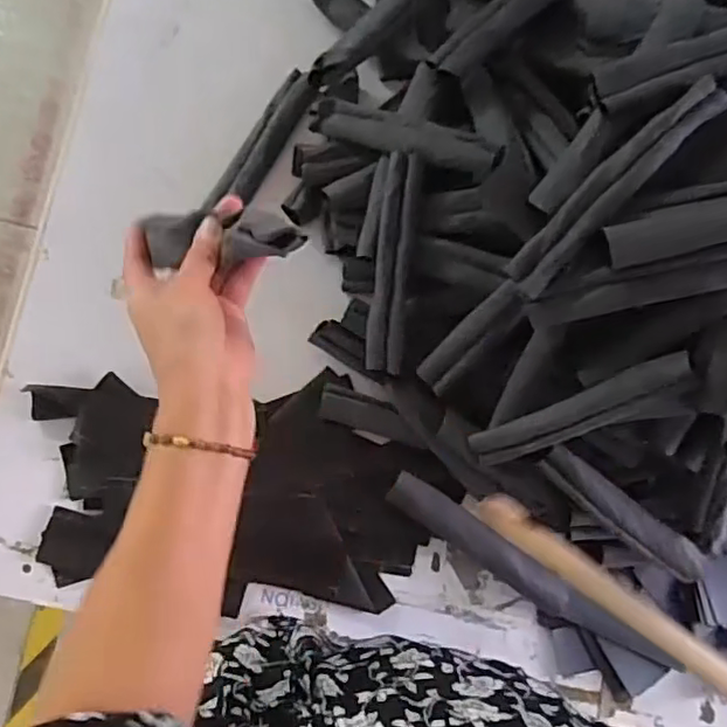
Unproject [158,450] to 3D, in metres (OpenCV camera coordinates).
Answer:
(-0.119, 0.051, 0.388)

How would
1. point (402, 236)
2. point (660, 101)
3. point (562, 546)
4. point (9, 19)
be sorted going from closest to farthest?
point (562, 546) < point (660, 101) < point (402, 236) < point (9, 19)

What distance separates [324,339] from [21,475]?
307mm

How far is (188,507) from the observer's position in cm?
38.1

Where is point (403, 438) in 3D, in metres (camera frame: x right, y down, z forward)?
(0.037, 0.072, 0.641)

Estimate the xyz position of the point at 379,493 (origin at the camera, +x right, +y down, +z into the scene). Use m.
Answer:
(0.015, 0.125, 0.643)

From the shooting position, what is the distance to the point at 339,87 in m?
0.702

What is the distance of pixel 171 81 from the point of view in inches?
27.36

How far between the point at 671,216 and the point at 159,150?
0.477 metres

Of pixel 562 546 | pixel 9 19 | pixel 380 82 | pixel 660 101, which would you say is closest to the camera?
pixel 562 546

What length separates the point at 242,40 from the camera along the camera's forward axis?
710 mm

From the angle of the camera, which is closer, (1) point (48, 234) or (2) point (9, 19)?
(1) point (48, 234)

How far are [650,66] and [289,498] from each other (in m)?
0.447

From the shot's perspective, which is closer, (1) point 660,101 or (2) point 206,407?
(2) point 206,407

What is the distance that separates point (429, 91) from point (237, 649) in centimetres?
50.3

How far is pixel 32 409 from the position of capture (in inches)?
24.28

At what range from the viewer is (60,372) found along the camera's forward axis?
635 millimetres

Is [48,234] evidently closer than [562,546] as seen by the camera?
No

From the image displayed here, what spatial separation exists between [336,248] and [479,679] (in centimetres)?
40.7

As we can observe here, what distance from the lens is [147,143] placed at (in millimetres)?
688

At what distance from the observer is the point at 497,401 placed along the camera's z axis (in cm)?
61.8

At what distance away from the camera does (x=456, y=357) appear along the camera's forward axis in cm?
61.8

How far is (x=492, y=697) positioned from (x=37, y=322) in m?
0.514
